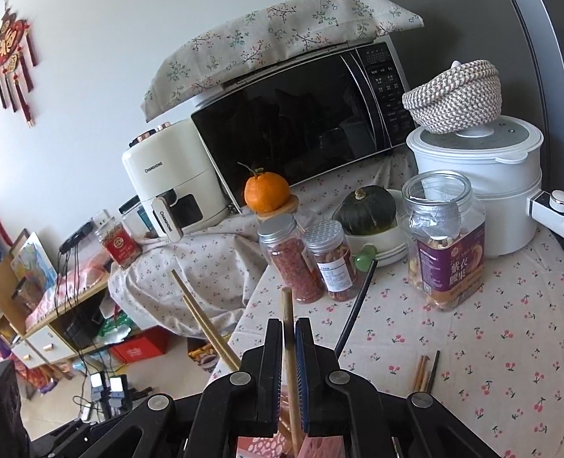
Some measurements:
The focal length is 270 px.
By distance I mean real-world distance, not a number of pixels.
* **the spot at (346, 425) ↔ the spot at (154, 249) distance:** 735 mm.
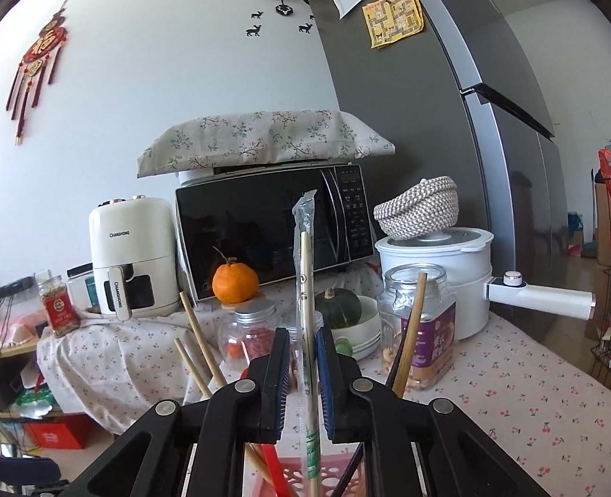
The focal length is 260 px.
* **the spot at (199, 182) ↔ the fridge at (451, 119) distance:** 604 mm.
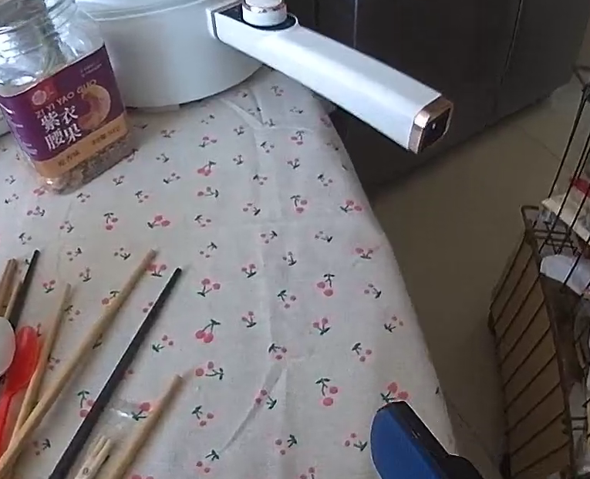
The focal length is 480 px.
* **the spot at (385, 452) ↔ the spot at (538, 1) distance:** 883 mm.
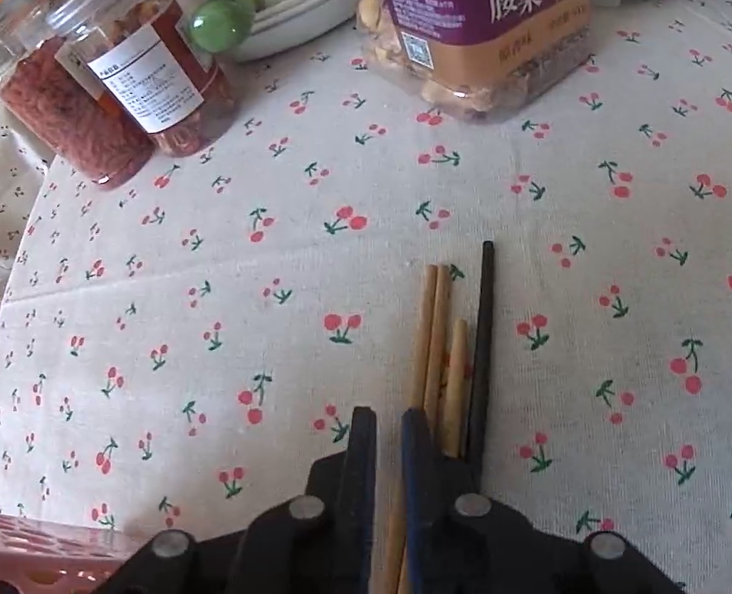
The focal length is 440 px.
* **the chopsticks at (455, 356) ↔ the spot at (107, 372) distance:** 158 mm.
